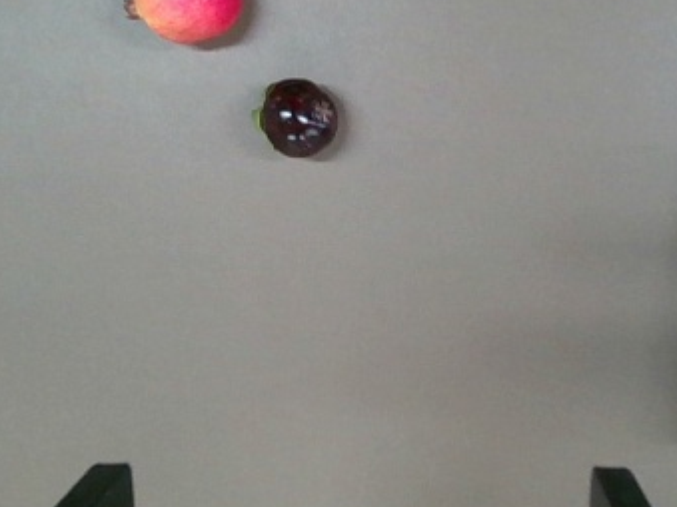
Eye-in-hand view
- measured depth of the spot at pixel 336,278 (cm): 65
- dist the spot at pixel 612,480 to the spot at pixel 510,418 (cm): 53
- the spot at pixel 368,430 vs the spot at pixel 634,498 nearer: spot at pixel 634,498
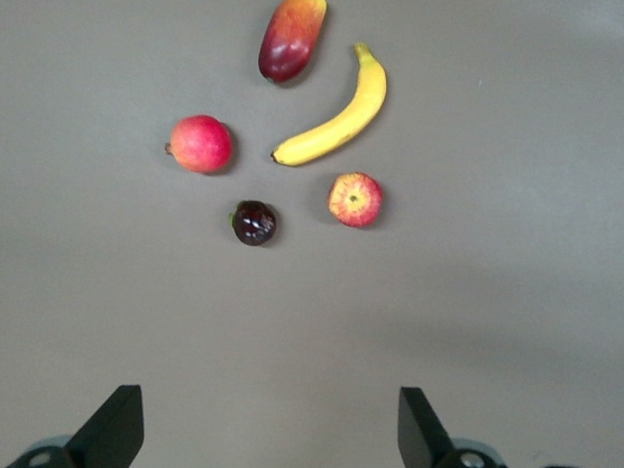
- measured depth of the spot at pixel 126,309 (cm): 64
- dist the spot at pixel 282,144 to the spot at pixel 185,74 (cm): 18
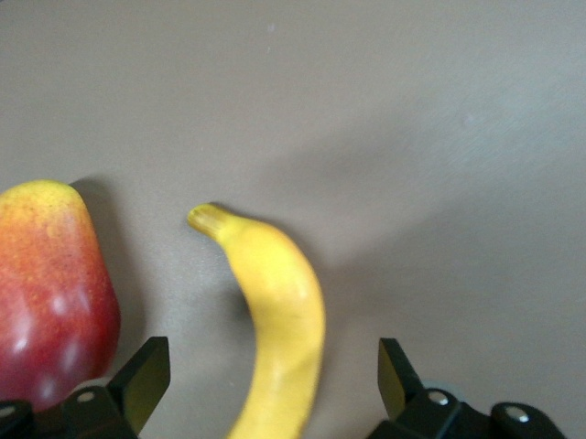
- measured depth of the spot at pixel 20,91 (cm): 22
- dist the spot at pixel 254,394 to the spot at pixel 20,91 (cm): 23
